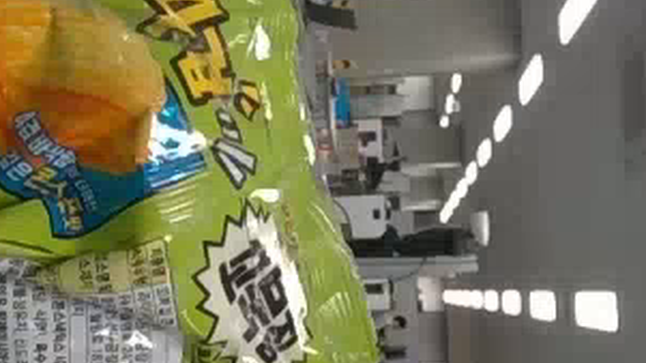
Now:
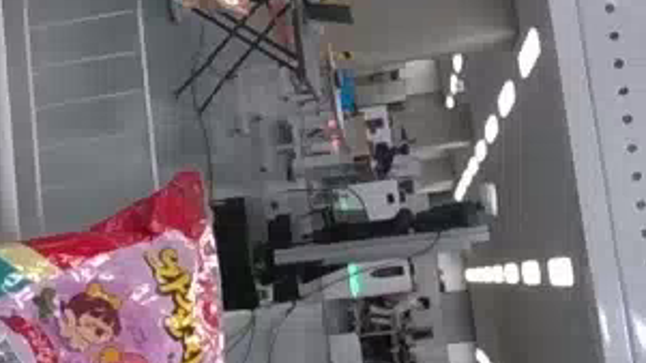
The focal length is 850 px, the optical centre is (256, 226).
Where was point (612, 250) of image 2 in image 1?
out of view
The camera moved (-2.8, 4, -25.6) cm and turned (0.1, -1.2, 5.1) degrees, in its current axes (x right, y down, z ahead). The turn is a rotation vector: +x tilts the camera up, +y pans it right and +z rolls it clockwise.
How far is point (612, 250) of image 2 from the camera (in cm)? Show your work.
Same point in image 1: out of view, so can't triangulate
Estimated depth: about 46.5 cm
